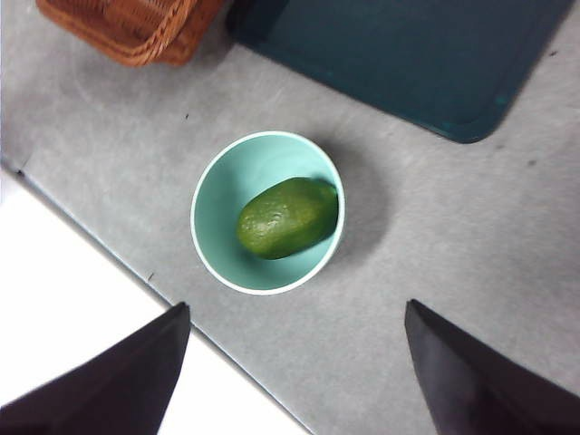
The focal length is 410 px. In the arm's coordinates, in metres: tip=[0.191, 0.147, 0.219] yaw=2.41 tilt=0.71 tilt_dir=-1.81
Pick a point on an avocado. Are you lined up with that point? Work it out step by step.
Avocado: at (287, 218)
Going straight down, the gripper lands at: (396, 316)
Offset right in the picture ~ -0.066 m
Offset up in the picture ~ 0.067 m
Picture right, in the arm's axes = (cos(yaw), sin(yaw)) = (cos(2.41), sin(2.41)) = (-0.744, 0.668)
Picture up, in the arm's axes = (-sin(yaw), cos(yaw)) = (-0.668, -0.744)
Move = offset right * picture right + offset up * picture up = -0.066 * (-0.744, 0.668) + 0.067 * (-0.668, -0.744) = (0.004, -0.094) m
Target = tip + move = (0.191, 0.147) + (0.004, -0.094) = (0.195, 0.053) m
Length of the move = sqrt(0.004**2 + (-0.094)**2) = 0.094 m
Lined up (within 0.02 m)? 0.094 >= 0.02, so no
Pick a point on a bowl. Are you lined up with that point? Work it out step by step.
Bowl: at (217, 190)
Going straight down, the gripper lands at: (396, 316)
Offset right in the picture ~ -0.129 m
Offset up in the picture ~ 0.096 m
Picture right, in the arm's axes = (cos(yaw), sin(yaw)) = (cos(2.41), sin(2.41)) = (-0.744, 0.668)
Picture up, in the arm's axes = (-sin(yaw), cos(yaw)) = (-0.668, -0.744)
Move = offset right * picture right + offset up * picture up = -0.129 * (-0.744, 0.668) + 0.096 * (-0.668, -0.744) = (0.032, -0.158) m
Target = tip + move = (0.191, 0.147) + (0.032, -0.158) = (0.223, -0.011) m
Length of the move = sqrt(0.032**2 + (-0.158)**2) = 0.161 m
Lined up (within 0.02 m)? 0.161 >= 0.02, so no
